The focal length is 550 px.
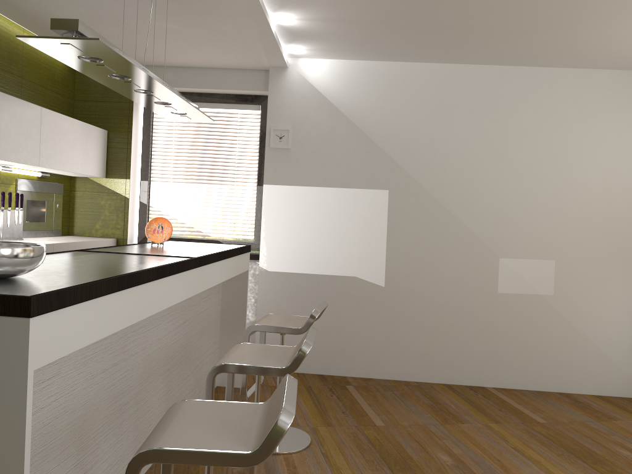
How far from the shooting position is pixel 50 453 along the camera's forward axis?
1.91 metres

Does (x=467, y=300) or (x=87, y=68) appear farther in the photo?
(x=467, y=300)

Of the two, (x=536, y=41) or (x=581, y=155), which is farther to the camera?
(x=581, y=155)

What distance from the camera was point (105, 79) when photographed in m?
2.65

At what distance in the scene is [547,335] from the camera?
4.68 metres

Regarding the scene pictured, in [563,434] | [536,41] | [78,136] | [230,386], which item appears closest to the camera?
[230,386]

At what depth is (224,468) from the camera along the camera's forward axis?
295 cm

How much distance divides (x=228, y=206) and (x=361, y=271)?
1.40 metres

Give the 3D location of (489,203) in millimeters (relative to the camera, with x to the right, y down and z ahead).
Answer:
(1486, -282, 4680)

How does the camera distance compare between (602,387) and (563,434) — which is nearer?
(563,434)

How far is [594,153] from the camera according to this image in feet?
15.1

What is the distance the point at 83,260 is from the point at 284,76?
291 cm

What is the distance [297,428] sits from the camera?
11.6 ft

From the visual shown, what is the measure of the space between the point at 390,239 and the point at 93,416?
305 centimetres

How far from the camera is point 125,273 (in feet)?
6.48

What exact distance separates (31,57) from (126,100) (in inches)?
33.9

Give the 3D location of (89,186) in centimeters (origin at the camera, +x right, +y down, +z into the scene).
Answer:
(-208, -47, 503)

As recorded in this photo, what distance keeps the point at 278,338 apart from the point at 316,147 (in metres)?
1.71

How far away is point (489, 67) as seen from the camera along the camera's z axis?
4647 mm

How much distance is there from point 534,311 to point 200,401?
364cm

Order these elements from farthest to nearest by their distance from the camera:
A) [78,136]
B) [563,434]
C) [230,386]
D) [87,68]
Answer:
1. [78,136]
2. [563,434]
3. [230,386]
4. [87,68]

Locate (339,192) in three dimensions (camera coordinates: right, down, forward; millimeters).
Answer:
(207, -384, 4765)

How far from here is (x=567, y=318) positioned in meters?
4.66
